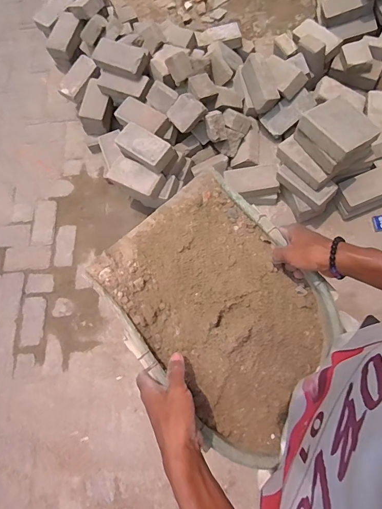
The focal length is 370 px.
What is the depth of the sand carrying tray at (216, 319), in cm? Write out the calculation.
Endpoints: (102, 252), (276, 468)
True size ~ 42.8 cm
Size in the image = sqrt((276 - 102)**2 + (468 - 252)**2) = 277 px
Depth = focal length * true size / size in the image = 370 * 42.8 / 277 = 57.2 cm
